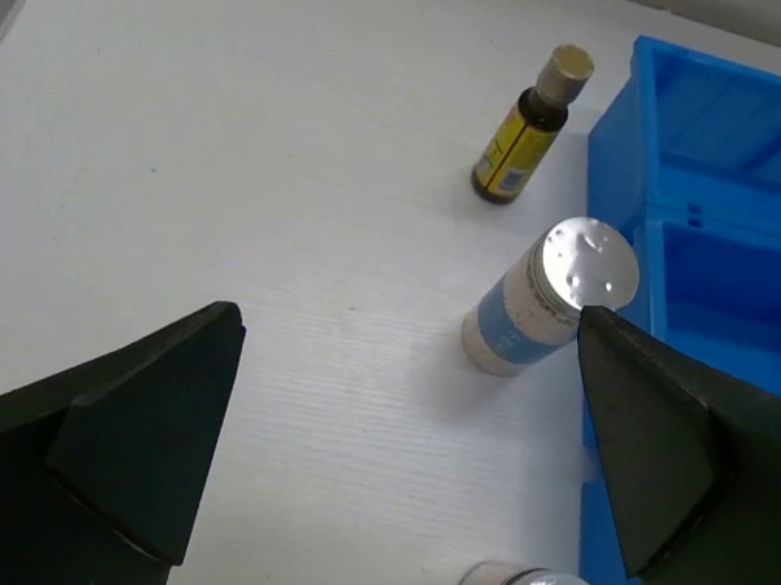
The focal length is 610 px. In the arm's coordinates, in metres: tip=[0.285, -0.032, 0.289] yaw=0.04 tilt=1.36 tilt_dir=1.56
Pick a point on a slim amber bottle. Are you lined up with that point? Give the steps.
Slim amber bottle: pixel (534, 121)
Where the gripper would land, going straight down: (311, 464)
Error right in the picture ≈ 0.121 m
Error up in the picture ≈ 0.211 m
Picture right, in the arm's axes = (cos(yaw), sin(yaw)) = (cos(0.04), sin(0.04)) = (0.999, 0.040)
Picture up, in the arm's axes = (-sin(yaw), cos(yaw)) = (-0.040, 0.999)
Move = error right × picture right + error up × picture up = 0.121 × (0.999, 0.040) + 0.211 × (-0.040, 0.999) = (0.112, 0.216) m
New position = tip + move = (0.285, -0.032) + (0.112, 0.216) = (0.397, 0.184) m
Distance to move = √(0.112² + 0.216²) = 0.243 m
Lined up (within 0.02 m)? 0.243 ≥ 0.02, so no
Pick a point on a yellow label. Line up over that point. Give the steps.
Yellow label: pixel (517, 150)
Where the gripper would land, going straight down: (311, 464)
Error right in the picture ≈ 0.120 m
Error up in the picture ≈ 0.209 m
Picture right, in the arm's axes = (cos(yaw), sin(yaw)) = (cos(0.04), sin(0.04)) = (0.999, 0.040)
Picture up, in the arm's axes = (-sin(yaw), cos(yaw)) = (-0.040, 0.999)
Move = error right × picture right + error up × picture up = 0.120 × (0.999, 0.040) + 0.209 × (-0.040, 0.999) = (0.112, 0.214) m
New position = tip + move = (0.285, -0.032) + (0.112, 0.214) = (0.397, 0.182) m
Distance to move = √(0.112² + 0.214²) = 0.242 m
Lined up before moving (within 0.02 m)? 0.242 ≥ 0.02, so no
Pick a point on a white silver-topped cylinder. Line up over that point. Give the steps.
White silver-topped cylinder: pixel (579, 266)
Where the gripper would land, going straight down: (311, 464)
Error right in the picture ≈ 0.120 m
Error up in the picture ≈ 0.085 m
Picture right, in the arm's axes = (cos(yaw), sin(yaw)) = (cos(0.04), sin(0.04)) = (0.999, 0.040)
Picture up, in the arm's axes = (-sin(yaw), cos(yaw)) = (-0.040, 0.999)
Move = error right × picture right + error up × picture up = 0.120 × (0.999, 0.040) + 0.085 × (-0.040, 0.999) = (0.116, 0.090) m
New position = tip + move = (0.285, -0.032) + (0.116, 0.090) = (0.401, 0.058) m
Distance to move = √(0.116² + 0.090²) = 0.147 m
Lined up before moving (within 0.02 m)? 0.147 ≥ 0.02, so no
